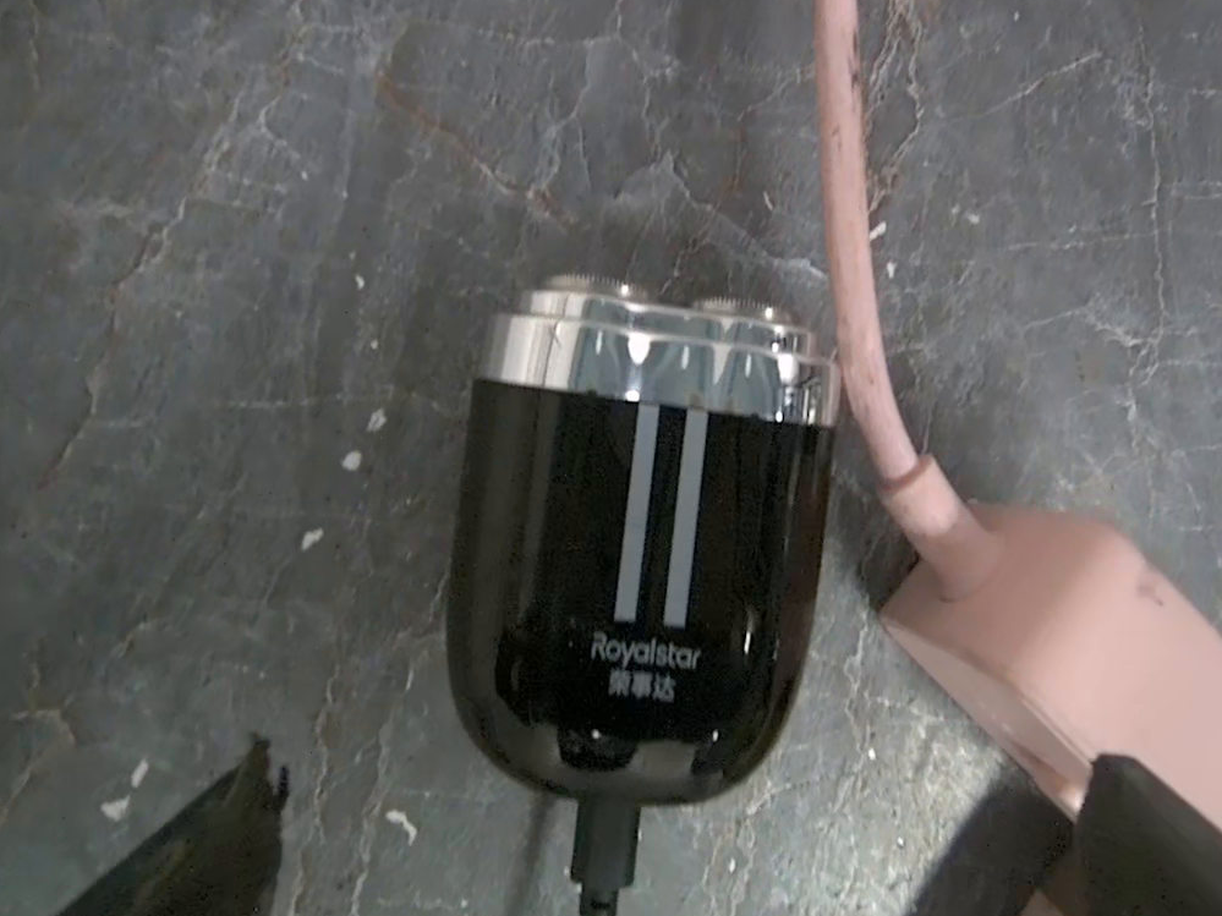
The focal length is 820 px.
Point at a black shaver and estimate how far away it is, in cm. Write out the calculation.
Pixel: (647, 450)
Edge pixels: (458, 523), (818, 565)
Apparent size = √((818 − 458)² + (565 − 523)²) = 362 px
Real size ≈ 5.0 cm
Distance = focal length × real size ÷ apparent size = 820 × 5.0 ÷ 362 = 11.3 cm
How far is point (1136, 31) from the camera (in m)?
0.164
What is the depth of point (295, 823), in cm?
13.0
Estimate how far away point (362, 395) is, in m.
0.135
